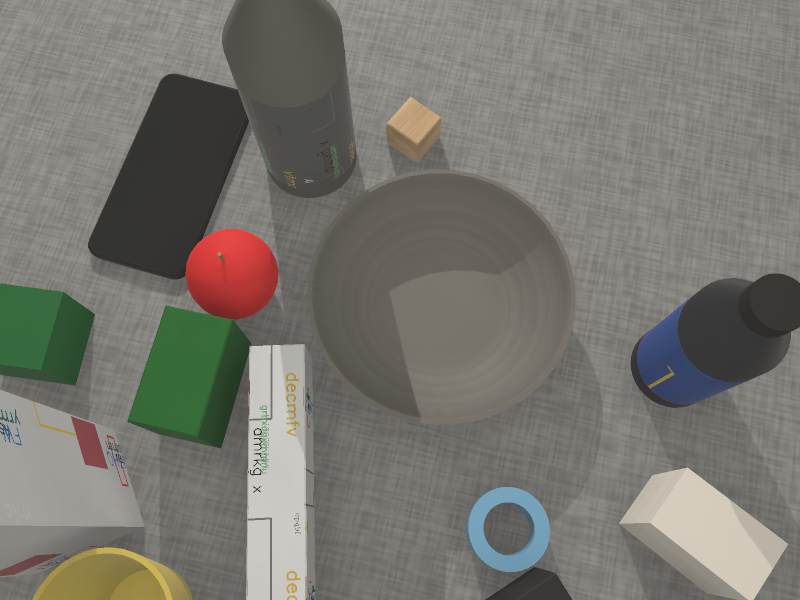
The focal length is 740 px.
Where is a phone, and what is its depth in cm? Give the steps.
Pixel: (171, 177)
Edges: (133, 267), (214, 83)
Size in pixels = √((214 − 133)² + (267 − 83)²) = 201 px
Actual size ≈ 15.7 cm
Distance from the camera = focal length × actual size ÷ size in pixels = 740 × 15.7 ÷ 201 = 57.8 cm
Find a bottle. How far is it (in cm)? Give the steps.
Pixel: (717, 339)
Edges: (699, 291), (739, 384)
Size in pixels = √((739 − 699)² + (384 − 291)²) = 101 px
Actual size ≈ 5.7 cm
Distance from the camera = focal length × actual size ÷ size in pixels = 740 × 5.7 ÷ 101 = 41.8 cm
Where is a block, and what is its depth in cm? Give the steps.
Pixel: (191, 377)
Edges: (173, 437), (209, 315)
Size in pixels = √((209 − 173)² + (437 − 315)²) = 127 px
Actual size ≈ 7.6 cm
Distance from the camera = focal length × actual size ÷ size in pixels = 740 × 7.6 ÷ 127 = 44.3 cm
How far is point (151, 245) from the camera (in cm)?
52.7
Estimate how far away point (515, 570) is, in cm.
45.2
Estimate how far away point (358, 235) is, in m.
0.52
